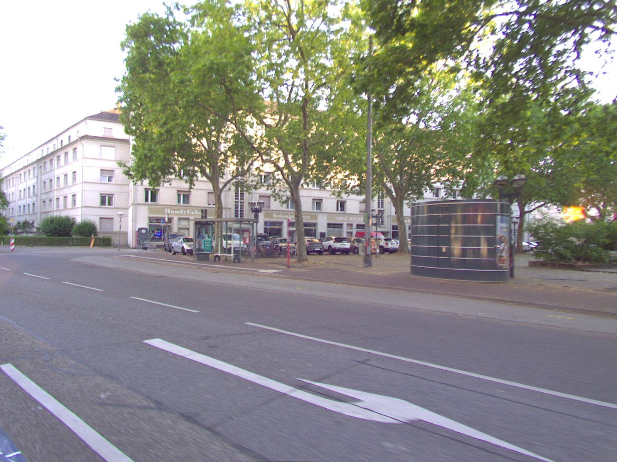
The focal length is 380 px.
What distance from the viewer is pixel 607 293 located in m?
10.9

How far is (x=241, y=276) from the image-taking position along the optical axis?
669 inches

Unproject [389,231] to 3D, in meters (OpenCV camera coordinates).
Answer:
(11.88, 0.03, 57.80)

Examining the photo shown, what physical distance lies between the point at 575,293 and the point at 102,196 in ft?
165

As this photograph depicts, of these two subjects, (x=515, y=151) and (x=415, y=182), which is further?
(x=415, y=182)

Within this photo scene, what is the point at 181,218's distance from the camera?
43560 mm

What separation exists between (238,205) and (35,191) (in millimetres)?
40430

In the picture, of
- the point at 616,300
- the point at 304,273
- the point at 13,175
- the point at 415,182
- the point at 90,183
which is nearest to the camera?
the point at 616,300

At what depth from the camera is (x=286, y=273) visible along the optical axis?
1677 centimetres

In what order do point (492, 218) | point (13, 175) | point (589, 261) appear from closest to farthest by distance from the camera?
point (492, 218) → point (589, 261) → point (13, 175)

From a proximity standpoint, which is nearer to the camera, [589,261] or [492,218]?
[492,218]

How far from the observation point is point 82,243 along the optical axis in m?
39.9

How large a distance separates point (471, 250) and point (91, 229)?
135 feet

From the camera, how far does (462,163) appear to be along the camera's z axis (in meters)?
30.8

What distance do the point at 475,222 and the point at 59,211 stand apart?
57262mm

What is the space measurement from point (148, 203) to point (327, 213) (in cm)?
2310

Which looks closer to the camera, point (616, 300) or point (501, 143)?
point (616, 300)

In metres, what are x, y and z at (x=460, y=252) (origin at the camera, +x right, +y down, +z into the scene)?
(5.09, 0.72, 13.25)

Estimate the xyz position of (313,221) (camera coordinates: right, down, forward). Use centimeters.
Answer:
(58, -124, 5172)

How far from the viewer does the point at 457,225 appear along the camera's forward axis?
13335 millimetres

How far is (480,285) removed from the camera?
12714mm

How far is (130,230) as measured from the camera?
4353 cm

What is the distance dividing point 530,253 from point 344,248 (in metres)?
15.7
